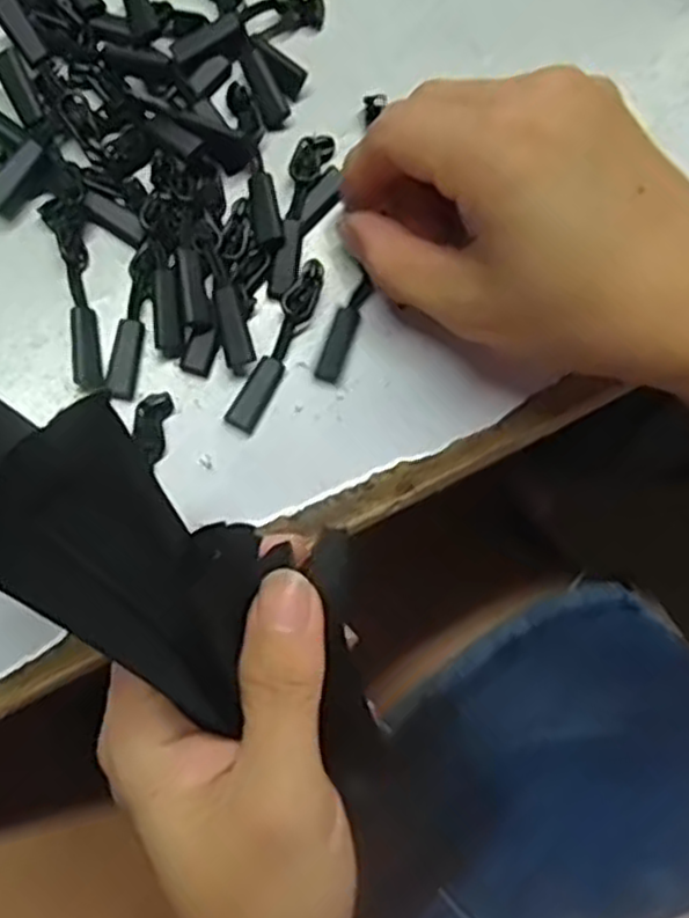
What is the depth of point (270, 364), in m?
0.255
